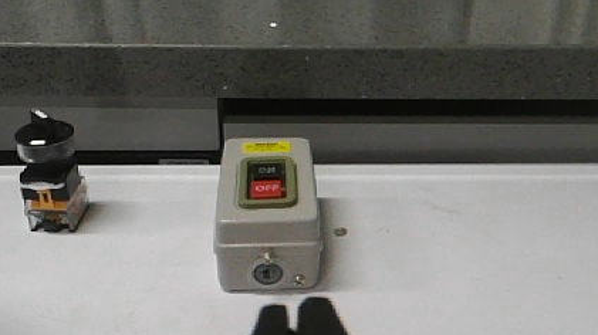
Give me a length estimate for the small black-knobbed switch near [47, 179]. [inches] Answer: 3.1 in.
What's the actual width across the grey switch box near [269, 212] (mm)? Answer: 57 mm.
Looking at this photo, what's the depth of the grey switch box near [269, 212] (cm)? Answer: 38.2 cm.
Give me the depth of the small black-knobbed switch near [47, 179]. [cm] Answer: 42.7 cm.
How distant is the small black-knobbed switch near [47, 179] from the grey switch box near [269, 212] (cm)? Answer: 14.4 cm.
